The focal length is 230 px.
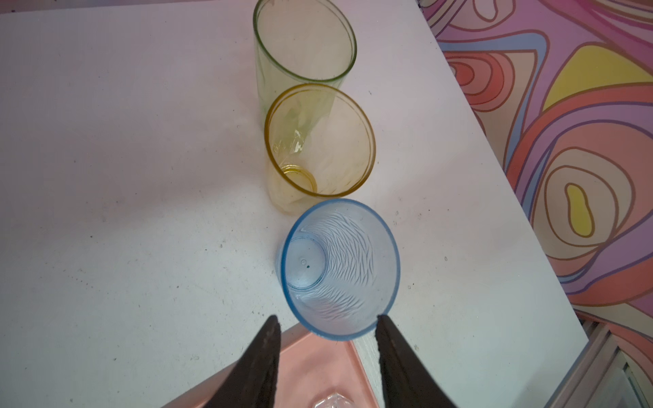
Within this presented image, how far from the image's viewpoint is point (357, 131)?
0.602 feet

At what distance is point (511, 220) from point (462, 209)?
10.9 cm

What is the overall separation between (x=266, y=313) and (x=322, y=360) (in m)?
0.080

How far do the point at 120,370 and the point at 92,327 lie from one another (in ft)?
0.145

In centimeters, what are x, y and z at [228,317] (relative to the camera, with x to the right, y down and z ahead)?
(-10.6, 11.5, 24.2)

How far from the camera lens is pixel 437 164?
0.380m

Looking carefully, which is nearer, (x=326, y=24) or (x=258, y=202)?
(x=326, y=24)

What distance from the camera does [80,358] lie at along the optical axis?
201 mm

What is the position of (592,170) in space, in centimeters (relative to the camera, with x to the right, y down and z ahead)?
(42.8, -4.6, 37.0)

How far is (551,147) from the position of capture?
405 millimetres

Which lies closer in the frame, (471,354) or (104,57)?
(104,57)

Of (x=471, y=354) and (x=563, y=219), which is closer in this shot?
(x=471, y=354)

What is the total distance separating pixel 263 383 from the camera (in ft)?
0.262

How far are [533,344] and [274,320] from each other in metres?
0.468

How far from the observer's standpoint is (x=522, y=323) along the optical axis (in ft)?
1.189

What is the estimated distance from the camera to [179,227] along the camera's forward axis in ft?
0.805

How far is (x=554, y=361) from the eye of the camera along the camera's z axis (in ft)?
1.201

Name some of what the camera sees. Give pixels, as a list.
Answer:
- tall pale blue glass (341, 269)
